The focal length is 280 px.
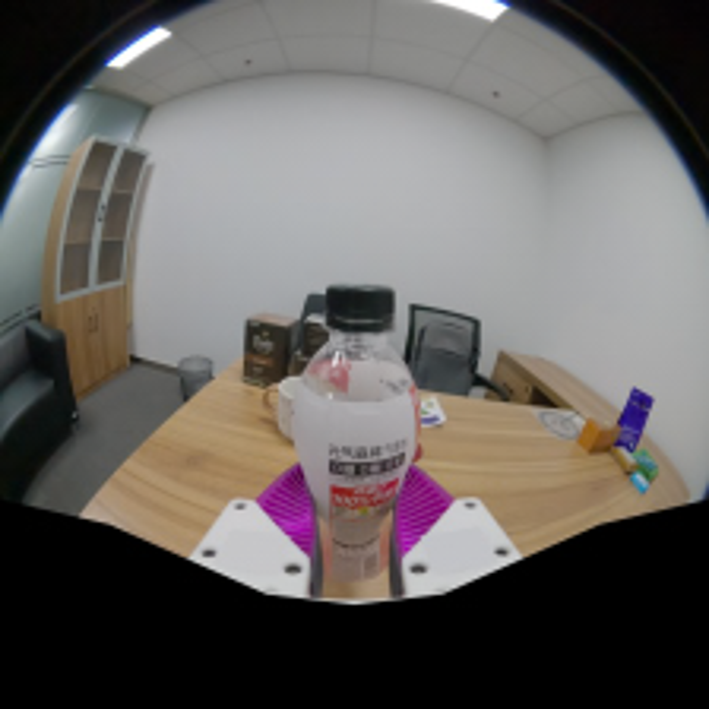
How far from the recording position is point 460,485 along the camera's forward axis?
38.7cm

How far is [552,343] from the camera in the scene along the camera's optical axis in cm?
153.1

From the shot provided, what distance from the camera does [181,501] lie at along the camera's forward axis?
25.5cm

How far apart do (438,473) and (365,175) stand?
173.6 cm

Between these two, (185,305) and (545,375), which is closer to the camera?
(545,375)

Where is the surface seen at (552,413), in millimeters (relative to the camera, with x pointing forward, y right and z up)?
(708, 636, -192)

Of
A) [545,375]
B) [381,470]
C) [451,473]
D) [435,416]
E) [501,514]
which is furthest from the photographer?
[545,375]

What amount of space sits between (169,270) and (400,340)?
182.1cm

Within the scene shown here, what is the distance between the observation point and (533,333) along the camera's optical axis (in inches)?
69.97

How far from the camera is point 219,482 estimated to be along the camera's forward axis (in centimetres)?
31.0

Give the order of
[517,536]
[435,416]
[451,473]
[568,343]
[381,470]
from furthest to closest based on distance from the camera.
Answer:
[568,343]
[435,416]
[451,473]
[517,536]
[381,470]

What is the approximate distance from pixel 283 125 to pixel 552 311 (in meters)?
2.298

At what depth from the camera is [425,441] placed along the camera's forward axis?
19.72 inches

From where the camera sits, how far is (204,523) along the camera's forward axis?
0.238m

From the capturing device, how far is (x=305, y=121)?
137.3 cm

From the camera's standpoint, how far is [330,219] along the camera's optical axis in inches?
63.52

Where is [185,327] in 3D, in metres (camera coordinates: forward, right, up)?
(1.840, -1.309, 0.200)

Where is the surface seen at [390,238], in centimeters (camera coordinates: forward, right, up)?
(164.6, 22.8, 72.8)

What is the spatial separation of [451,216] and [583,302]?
1.026 metres

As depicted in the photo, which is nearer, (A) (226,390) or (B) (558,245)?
(A) (226,390)

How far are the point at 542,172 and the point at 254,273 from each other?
7.681ft

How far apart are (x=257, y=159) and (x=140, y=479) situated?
196.8 cm

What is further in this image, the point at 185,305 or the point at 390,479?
the point at 185,305
